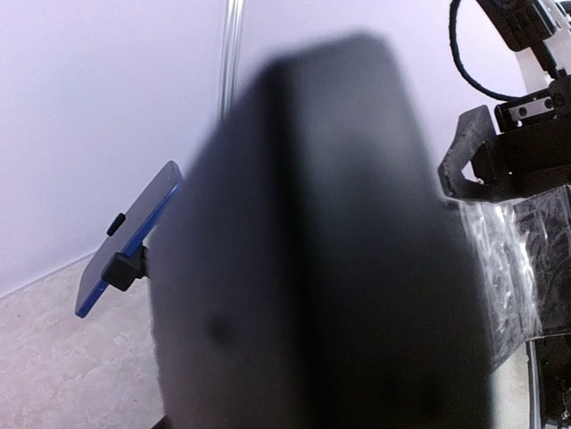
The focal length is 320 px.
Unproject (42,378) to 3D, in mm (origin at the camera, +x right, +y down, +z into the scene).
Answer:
(-280, 187, 251)

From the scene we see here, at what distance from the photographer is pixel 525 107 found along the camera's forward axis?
150 mm

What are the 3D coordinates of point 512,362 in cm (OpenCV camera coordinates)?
(32.8, 21.3, 34.0)

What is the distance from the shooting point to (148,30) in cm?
47.1

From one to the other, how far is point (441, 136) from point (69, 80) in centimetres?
63.3

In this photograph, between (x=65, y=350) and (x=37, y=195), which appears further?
(x=37, y=195)

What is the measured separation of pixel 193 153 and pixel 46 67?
380 millimetres

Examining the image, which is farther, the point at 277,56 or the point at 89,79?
the point at 277,56

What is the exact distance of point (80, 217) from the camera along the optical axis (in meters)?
0.475

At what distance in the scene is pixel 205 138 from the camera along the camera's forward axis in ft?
2.294

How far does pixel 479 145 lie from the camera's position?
152 mm

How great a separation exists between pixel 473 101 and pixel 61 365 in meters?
0.719

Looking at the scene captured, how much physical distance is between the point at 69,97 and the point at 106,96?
7.2 cm

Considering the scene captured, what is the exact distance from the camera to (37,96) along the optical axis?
1.131 ft

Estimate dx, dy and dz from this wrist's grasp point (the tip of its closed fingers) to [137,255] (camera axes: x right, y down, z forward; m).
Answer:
(-0.115, -0.020, 0.129)

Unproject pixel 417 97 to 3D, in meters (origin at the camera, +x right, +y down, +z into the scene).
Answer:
(0.236, -0.210, 0.505)

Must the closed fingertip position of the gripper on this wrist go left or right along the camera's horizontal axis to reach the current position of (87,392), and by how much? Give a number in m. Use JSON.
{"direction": "left", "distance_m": 0.216}

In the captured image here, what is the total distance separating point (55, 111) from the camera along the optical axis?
0.379 meters

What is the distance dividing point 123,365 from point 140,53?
1.649ft

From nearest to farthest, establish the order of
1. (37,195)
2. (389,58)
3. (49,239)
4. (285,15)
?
(37,195) < (49,239) < (389,58) < (285,15)

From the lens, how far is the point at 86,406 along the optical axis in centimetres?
24.1

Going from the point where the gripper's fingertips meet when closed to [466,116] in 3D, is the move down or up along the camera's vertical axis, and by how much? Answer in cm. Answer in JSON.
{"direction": "up", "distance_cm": 11.1}

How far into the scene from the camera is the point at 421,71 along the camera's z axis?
0.485m

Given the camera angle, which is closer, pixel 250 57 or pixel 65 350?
pixel 65 350

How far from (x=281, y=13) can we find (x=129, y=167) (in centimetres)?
44.6

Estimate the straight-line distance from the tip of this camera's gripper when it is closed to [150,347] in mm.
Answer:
314

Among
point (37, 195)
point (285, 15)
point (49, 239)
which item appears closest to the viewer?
point (37, 195)
